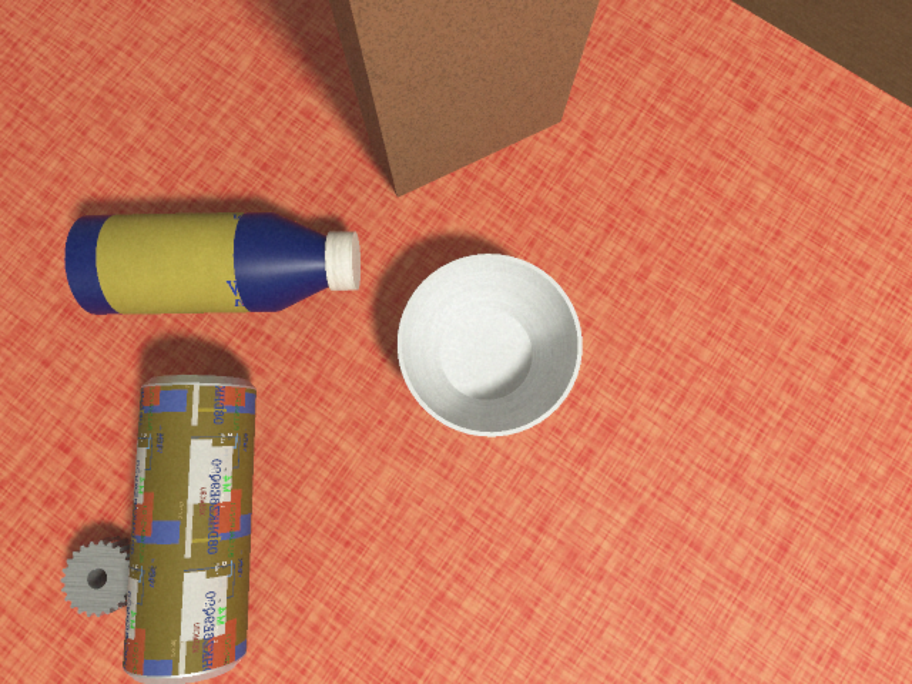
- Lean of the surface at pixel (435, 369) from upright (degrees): 31
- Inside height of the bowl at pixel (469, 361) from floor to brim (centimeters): 4
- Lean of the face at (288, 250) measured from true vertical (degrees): 65
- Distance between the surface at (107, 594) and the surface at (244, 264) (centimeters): 17
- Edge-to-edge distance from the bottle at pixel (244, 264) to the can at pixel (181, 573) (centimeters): 3
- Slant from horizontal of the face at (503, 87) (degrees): 90
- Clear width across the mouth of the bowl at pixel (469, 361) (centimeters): 8
